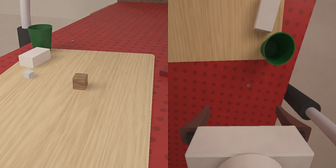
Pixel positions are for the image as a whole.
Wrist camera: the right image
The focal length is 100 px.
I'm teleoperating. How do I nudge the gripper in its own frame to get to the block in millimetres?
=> Approximately 82 mm right, 191 mm up and 206 mm forward.
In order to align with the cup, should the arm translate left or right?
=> Right.
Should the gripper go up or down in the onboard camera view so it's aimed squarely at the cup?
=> That's a move up.
